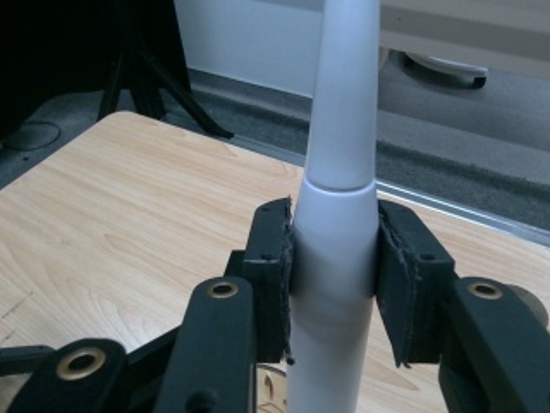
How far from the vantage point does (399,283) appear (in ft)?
0.256

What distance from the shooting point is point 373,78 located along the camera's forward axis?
74 mm

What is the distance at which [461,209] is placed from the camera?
1147 mm

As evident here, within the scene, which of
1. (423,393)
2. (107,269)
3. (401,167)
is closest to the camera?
(423,393)

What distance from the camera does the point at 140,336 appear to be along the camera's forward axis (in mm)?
318

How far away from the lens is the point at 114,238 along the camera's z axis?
0.390 m

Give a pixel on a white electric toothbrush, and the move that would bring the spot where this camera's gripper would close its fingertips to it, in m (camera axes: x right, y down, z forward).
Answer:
[339,155], offset (-0.002, -0.017, -0.034)

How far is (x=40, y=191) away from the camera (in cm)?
44.2

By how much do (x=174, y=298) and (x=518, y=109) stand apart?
1.686 m

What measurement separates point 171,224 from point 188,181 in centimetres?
6.5

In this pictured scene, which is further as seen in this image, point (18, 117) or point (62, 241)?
point (18, 117)

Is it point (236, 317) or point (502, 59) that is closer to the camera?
point (236, 317)

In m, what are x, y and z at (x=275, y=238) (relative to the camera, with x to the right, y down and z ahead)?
(0.000, 0.007, 0.084)

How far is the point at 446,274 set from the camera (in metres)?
0.072

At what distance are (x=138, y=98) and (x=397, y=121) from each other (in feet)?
3.342

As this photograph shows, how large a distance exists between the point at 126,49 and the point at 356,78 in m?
1.437

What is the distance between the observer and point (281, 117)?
61.18 inches

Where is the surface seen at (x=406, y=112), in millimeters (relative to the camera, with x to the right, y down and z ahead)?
(548, -390, 1520)
